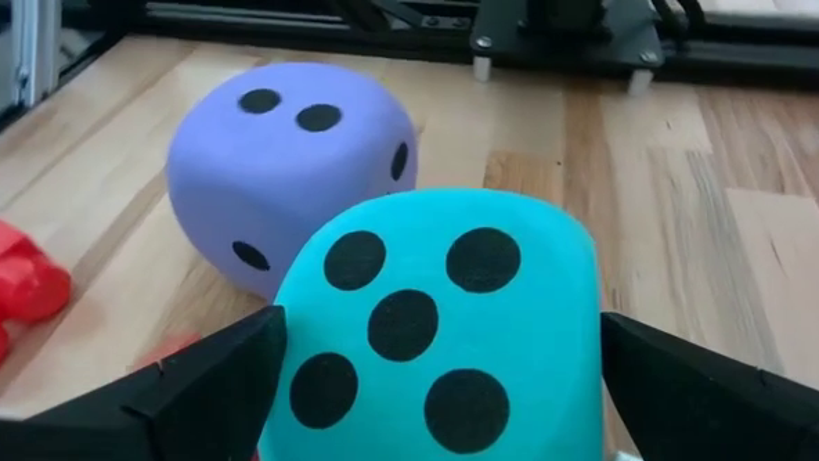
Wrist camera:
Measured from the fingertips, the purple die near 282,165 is 8.2 centimeters away.
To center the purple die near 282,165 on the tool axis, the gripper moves 5.0 centimeters left and 2.9 centimeters up.
